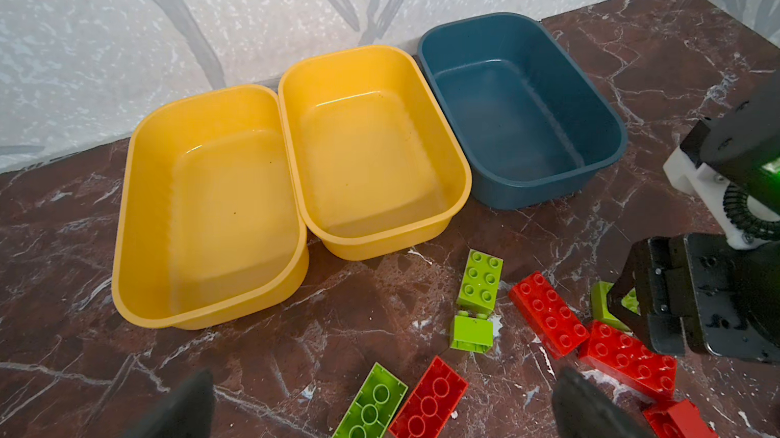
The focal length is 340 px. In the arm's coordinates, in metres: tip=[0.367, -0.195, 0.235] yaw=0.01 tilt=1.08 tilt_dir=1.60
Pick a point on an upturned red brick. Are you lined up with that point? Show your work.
Upturned red brick: pixel (429, 408)
Where the gripper would land if it went straight down: (393, 431)
Error right in the image ≈ 0.028 m
Error up in the image ≈ 0.014 m
Image right, in the arm's axes = (cos(yaw), sin(yaw)) = (cos(0.01), sin(0.01)) = (1.000, 0.010)
Image up, in the arm's axes = (-sin(yaw), cos(yaw)) = (-0.010, 1.000)
Move = error right * image right + error up * image up = 0.028 * (1.000, 0.010) + 0.014 * (-0.010, 1.000) = (0.028, 0.014) m
Target = tip + move = (0.367, -0.195) + (0.028, 0.014) = (0.395, -0.181) m
Length of the move = sqrt(0.028^2 + 0.014^2) = 0.031 m
Lined up (within 0.02 m)? 0.031 >= 0.02, so no
